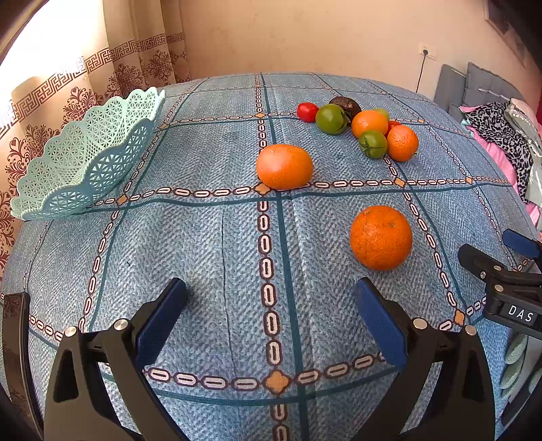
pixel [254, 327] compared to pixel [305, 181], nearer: pixel [254, 327]
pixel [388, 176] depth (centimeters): 17
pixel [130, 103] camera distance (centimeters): 20
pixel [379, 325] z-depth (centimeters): 7
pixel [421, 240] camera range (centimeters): 13
